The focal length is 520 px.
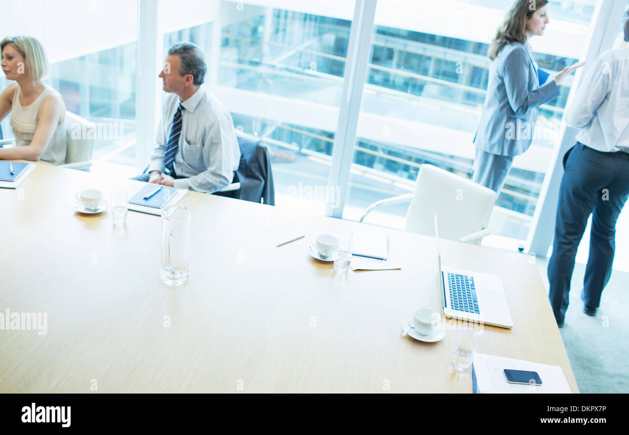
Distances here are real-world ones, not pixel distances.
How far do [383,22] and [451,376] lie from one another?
9.37ft

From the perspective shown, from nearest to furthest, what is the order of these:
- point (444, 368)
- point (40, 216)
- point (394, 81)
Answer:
point (444, 368)
point (40, 216)
point (394, 81)

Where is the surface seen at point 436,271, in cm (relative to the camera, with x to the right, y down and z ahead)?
(48, 21, 205)

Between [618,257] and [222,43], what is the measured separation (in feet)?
11.3

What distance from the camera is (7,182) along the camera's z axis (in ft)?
7.74

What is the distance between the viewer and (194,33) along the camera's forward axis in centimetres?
397

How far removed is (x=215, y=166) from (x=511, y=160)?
6.44 feet

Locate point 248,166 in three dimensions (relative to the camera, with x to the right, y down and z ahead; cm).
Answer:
(-38, -29, 299)

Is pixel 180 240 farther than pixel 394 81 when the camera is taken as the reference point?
No

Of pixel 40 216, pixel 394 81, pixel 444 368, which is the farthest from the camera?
pixel 394 81

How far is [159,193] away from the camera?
240 centimetres

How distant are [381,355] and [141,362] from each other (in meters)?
0.67

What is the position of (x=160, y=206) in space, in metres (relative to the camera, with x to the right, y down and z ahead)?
(-0.67, -0.05, 2.28)

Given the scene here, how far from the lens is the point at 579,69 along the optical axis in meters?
3.60

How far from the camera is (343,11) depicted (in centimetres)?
370

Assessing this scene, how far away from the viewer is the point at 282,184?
14.2ft

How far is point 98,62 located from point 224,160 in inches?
82.1

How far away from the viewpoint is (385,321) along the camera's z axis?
1.70 meters

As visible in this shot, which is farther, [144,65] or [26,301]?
[144,65]

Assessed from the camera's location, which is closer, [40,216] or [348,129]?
[40,216]

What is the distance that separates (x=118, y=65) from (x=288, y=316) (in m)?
3.26

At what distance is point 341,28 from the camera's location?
3.74m

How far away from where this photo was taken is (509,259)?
222 centimetres
